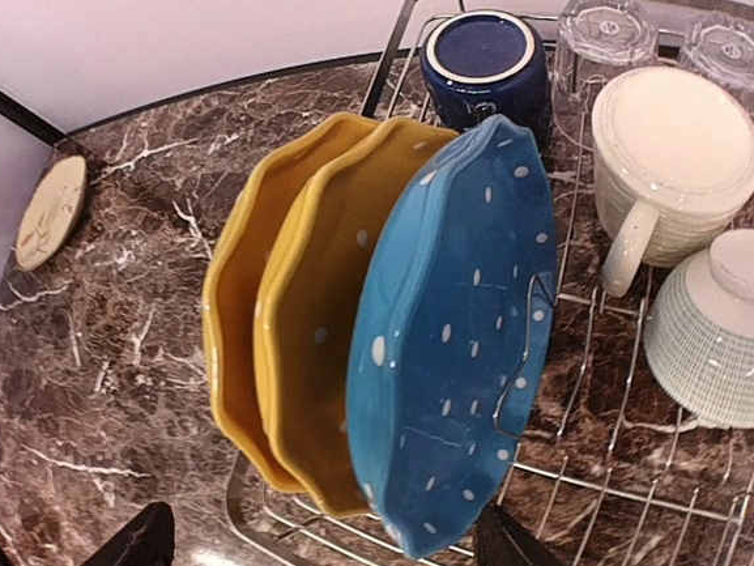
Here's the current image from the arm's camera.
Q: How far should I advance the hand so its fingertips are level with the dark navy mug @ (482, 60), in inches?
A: Around 8.4 inches forward.
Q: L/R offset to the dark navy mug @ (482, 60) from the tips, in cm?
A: Roughly 9.6 centimeters to the right for the dark navy mug @ (482, 60).
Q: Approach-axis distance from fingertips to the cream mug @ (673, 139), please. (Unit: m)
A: It's 0.129 meters.
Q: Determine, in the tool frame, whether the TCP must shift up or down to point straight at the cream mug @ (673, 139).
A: To aim directly at the cream mug @ (673, 139), the end effector must shift, in its own frame, up.
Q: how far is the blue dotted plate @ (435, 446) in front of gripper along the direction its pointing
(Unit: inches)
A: Still 2.9 inches.
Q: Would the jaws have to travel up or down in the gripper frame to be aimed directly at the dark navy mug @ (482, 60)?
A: In gripper coordinates, the vertical direction toward the dark navy mug @ (482, 60) is up.
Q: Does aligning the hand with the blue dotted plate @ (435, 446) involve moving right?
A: yes
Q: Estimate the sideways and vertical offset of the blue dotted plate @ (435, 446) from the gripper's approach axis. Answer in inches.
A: In the end effector's frame, pointing the fingers straight at the blue dotted plate @ (435, 446) calls for a shift of 1.9 inches to the right and 1.8 inches down.
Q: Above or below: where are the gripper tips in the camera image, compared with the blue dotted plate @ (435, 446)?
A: In the camera image, the gripper tips are below the blue dotted plate @ (435, 446).
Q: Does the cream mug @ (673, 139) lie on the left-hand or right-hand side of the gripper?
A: Looks like right.
